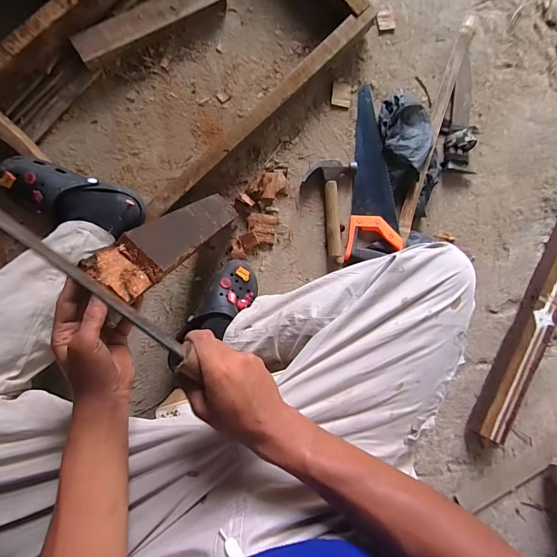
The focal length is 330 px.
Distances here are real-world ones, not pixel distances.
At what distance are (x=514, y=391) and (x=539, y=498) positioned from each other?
27.2 centimetres

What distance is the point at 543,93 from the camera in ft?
2.589

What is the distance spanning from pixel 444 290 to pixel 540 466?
620 millimetres

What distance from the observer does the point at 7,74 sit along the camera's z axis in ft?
2.160

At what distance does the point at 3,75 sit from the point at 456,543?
3.349 feet

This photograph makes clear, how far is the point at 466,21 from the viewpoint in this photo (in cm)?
76.4

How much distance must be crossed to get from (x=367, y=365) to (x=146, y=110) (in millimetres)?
714

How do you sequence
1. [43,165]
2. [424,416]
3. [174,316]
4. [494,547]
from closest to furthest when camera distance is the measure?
[494,547], [424,416], [43,165], [174,316]

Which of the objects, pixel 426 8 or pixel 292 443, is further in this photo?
pixel 426 8

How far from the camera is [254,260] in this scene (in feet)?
2.428

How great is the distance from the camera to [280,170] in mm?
744

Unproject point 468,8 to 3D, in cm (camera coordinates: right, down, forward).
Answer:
(45.4, -64.5, 78.0)

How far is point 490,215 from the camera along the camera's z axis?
2.521ft

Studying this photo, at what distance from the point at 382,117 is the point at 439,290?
18.68 inches

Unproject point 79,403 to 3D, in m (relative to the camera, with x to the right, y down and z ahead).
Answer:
(-0.204, 0.128, 0.339)

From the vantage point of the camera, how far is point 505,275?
0.765 m

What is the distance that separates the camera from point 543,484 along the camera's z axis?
2.471 ft

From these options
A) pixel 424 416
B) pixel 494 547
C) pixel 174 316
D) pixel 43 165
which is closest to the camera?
pixel 494 547

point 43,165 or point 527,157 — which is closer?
point 43,165

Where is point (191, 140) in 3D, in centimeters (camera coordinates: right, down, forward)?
(-19.6, -31.1, 73.8)

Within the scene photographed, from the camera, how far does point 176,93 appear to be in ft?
2.442

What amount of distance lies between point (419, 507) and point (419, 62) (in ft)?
2.883

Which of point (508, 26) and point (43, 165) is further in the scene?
point (508, 26)
